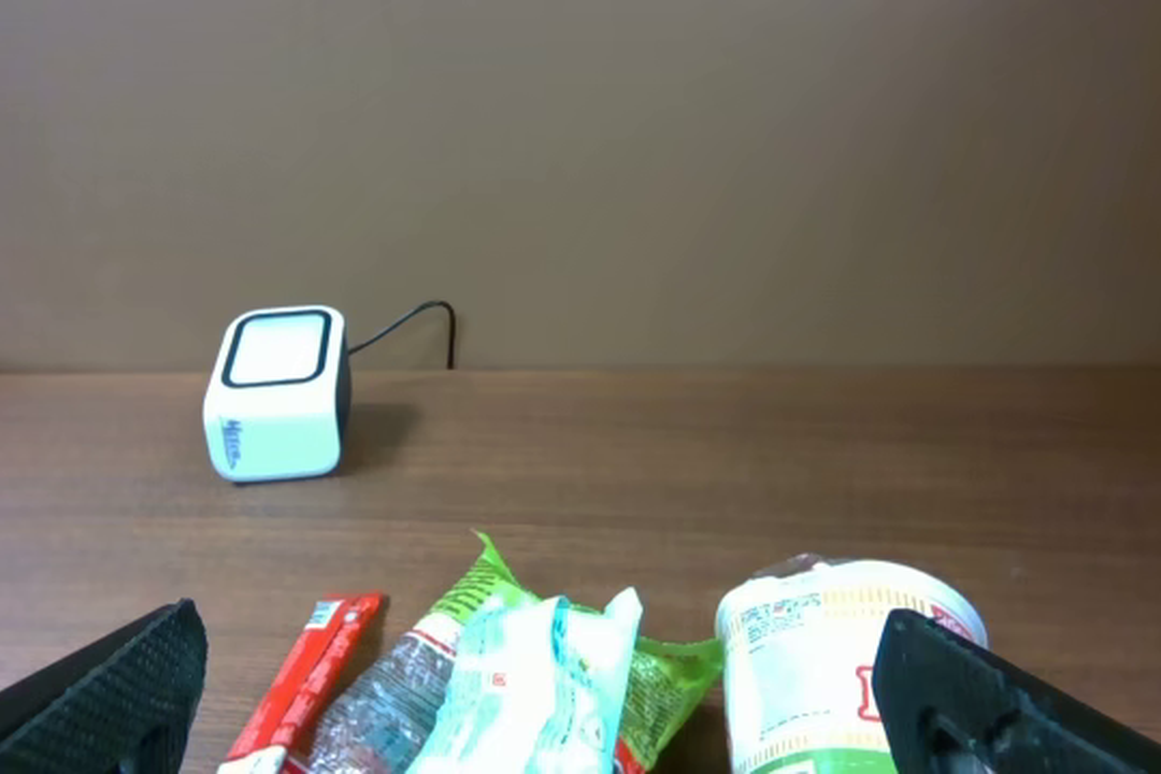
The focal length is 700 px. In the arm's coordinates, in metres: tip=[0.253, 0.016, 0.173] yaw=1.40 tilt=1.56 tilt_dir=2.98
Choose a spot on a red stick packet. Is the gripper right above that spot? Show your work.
Red stick packet: pixel (276, 712)
Going straight down, the gripper lands: below the image
Gap right in the image ≈ -0.111 m
Gap up in the image ≈ 0.121 m
Image right, in the arm's axes = (cos(yaw), sin(yaw)) = (cos(1.40), sin(1.40)) = (0.170, 0.985)
Image up, in the arm's axes = (-sin(yaw), cos(yaw)) = (-0.985, 0.170)
Move = gap right × image right + gap up × image up = -0.111 × (0.170, 0.985) + 0.121 × (-0.985, 0.170) = (-0.138, -0.089) m
Goal = tip + move = (0.253, 0.016) + (-0.138, -0.089) = (0.115, -0.073) m
Distance to move = √((-0.138)² + (-0.089)²) = 0.164 m
Lined up (within 0.02 m)? 0.164 ≥ 0.02, so no
